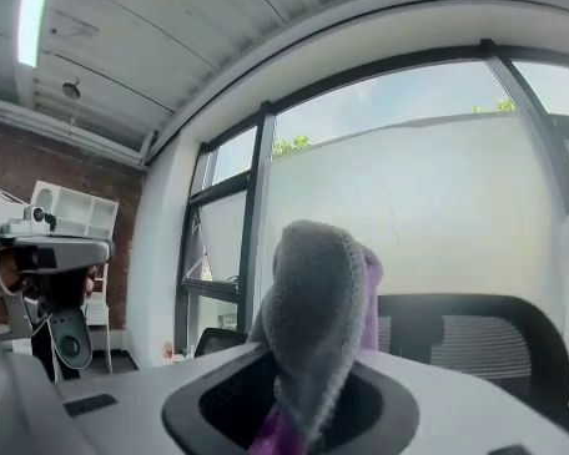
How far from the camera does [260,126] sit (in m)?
1.430

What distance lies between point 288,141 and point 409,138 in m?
0.838

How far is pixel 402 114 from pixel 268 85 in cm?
99.8

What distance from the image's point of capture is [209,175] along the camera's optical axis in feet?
6.573

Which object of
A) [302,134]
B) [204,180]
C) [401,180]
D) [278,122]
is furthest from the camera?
[204,180]

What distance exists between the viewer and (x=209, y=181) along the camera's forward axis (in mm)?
1975

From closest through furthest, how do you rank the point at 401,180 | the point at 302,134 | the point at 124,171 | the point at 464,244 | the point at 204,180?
the point at 464,244, the point at 401,180, the point at 302,134, the point at 204,180, the point at 124,171

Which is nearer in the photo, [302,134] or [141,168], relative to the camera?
[302,134]

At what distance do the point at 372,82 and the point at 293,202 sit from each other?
101.7 centimetres

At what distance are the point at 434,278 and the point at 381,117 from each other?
94.7cm

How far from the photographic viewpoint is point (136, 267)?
1.836 meters

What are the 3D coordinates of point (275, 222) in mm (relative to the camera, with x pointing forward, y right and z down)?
(1235, -61, -34)

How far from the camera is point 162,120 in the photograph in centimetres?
198.2

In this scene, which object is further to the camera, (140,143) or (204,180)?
(140,143)

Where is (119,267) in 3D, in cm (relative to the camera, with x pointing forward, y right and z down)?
(201.6, -219.2, 46.4)

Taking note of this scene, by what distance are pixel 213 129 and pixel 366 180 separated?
5.383 ft

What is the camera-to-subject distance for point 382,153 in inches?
35.92

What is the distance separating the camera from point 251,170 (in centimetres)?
135.7

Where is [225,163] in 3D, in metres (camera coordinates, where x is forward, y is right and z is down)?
(1.865, -0.601, -0.653)

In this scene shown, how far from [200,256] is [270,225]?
1010mm

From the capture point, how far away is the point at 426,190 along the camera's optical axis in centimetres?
75.4

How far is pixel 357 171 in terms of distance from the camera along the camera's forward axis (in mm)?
976

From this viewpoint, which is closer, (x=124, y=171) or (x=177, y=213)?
(x=177, y=213)
